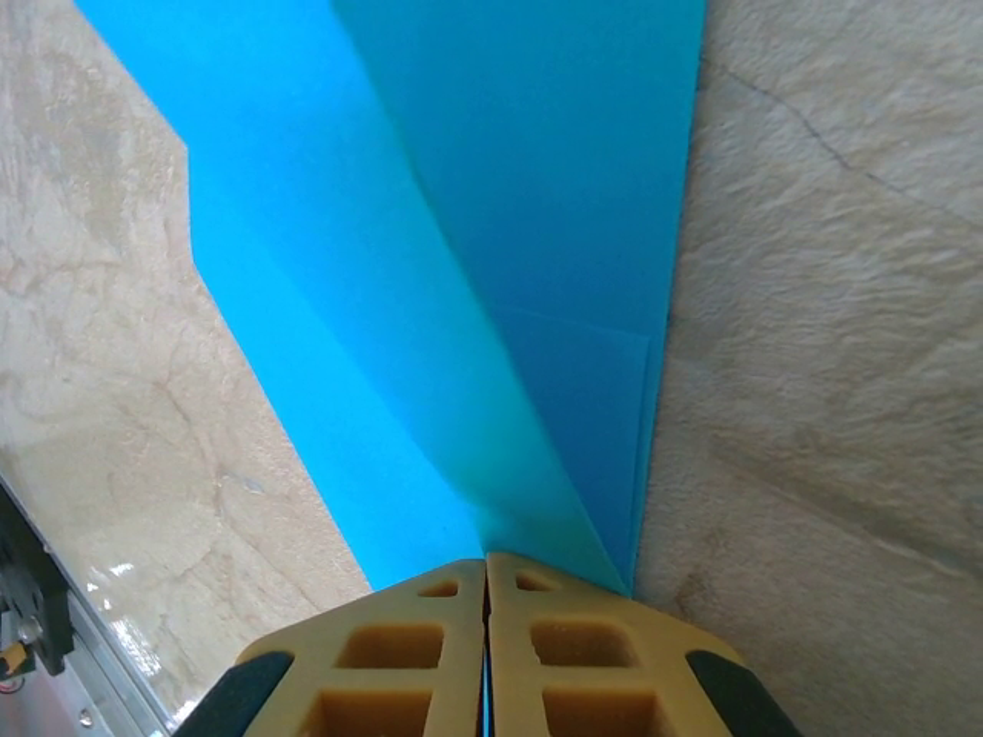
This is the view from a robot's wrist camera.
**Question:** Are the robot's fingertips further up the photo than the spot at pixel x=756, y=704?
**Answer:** Yes.

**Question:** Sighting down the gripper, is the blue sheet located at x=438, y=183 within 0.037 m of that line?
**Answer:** No.

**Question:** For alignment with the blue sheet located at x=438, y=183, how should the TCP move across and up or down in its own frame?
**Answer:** 0.008 m left; 0.058 m up.

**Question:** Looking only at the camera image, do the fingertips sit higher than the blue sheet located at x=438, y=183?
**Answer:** No.

